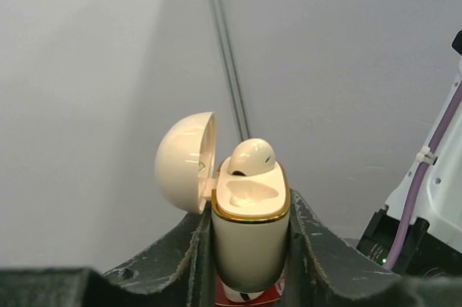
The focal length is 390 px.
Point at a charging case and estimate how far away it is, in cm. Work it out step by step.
Pixel: (250, 205)
Edges: (181, 120), (283, 268)
Size in the image = √((283 − 181)² + (268 − 120)²) = 180 px
Actual size ≈ 5.9 cm
Distance from the camera = focal length × actual size / size in the image = 390 × 5.9 / 180 = 12.8 cm
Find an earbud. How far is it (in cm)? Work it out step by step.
Pixel: (253, 155)
Edges: (231, 157), (274, 157)
Size in the image = 274 − 231 = 43 px
Actual size ≈ 1.5 cm
Distance from the camera = focal length × actual size / size in the image = 390 × 1.5 / 43 = 13.6 cm
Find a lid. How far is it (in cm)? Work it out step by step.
Pixel: (185, 159)
Edges: (178, 207), (191, 116)
Size in the image = √((191 − 178)² + (207 − 116)²) = 92 px
Actual size ≈ 3.1 cm
Distance from the camera = focal length × actual size / size in the image = 390 × 3.1 / 92 = 13.1 cm
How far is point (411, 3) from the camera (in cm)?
75.1
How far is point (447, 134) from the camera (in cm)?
33.0
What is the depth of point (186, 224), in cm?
11.2
